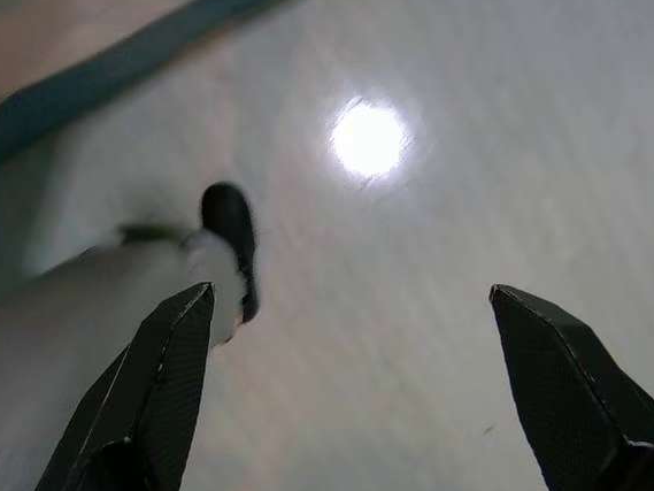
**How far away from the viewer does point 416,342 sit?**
0.624 m

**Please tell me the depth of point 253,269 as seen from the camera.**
0.597 m

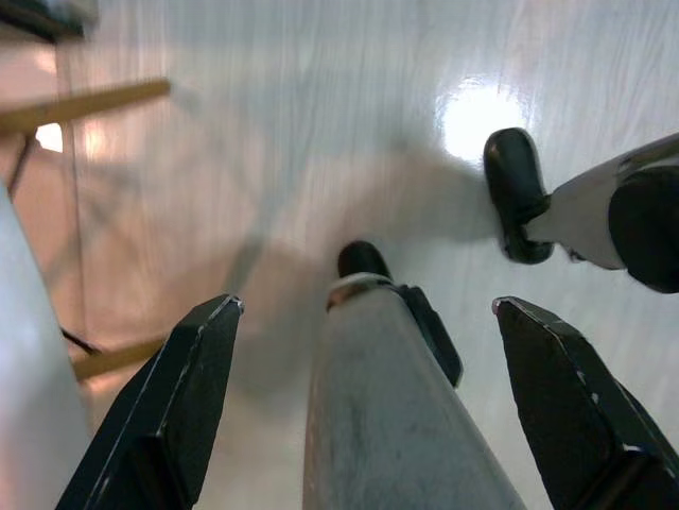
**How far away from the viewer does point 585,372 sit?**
0.075 m

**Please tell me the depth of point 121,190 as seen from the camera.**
0.631 m

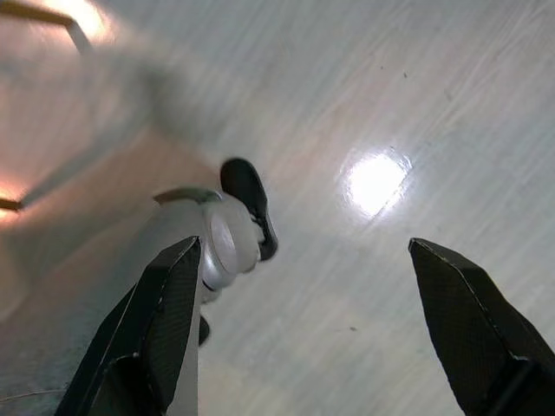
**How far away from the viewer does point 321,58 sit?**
0.563 m

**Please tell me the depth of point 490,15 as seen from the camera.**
0.549 m

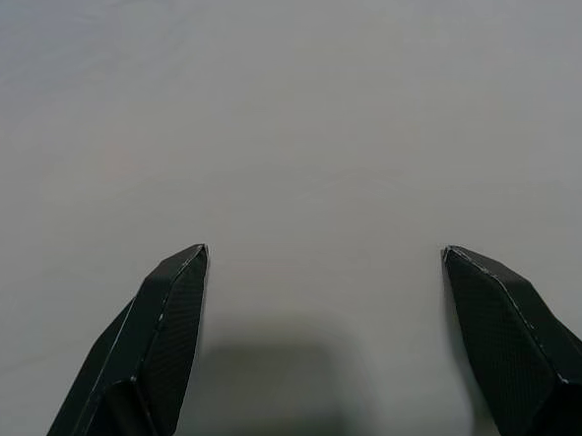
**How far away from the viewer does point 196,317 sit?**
0.093 m

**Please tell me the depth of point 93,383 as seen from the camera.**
0.065 m

